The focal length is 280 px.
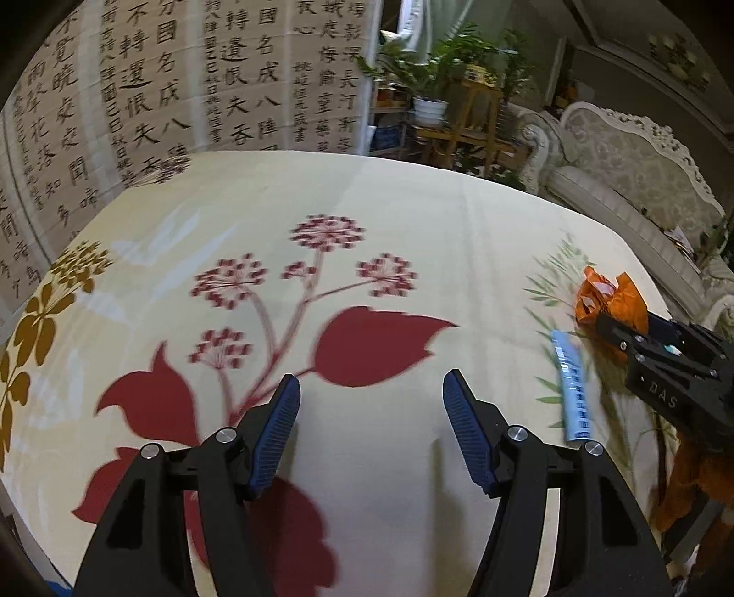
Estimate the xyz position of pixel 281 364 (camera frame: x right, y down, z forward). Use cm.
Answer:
(-4.8, 3.0, 14.2)

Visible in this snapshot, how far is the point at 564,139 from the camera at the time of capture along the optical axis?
1.22 m

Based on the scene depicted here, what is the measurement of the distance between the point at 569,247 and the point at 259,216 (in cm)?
33.7

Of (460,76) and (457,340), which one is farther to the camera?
(460,76)

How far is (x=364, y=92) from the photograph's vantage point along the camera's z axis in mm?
842

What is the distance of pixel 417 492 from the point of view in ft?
0.35

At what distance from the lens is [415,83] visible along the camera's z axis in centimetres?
97.9

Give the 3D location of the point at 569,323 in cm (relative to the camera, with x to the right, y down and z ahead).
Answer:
(15.9, 1.1, 18.5)

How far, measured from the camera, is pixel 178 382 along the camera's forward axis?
12.5 cm

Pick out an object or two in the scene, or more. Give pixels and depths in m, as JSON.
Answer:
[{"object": "blue packet", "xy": [570, 391], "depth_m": 0.137}, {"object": "floral tabletop", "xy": [412, 221], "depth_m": 0.247}]

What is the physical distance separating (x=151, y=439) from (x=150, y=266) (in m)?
0.15

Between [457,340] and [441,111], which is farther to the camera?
[441,111]

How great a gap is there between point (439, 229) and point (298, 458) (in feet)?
0.70

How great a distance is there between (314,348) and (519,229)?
0.25 metres

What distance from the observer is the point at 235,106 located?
616mm

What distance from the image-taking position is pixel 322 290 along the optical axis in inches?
7.05

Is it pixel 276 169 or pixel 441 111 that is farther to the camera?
pixel 441 111

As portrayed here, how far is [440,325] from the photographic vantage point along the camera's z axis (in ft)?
0.56
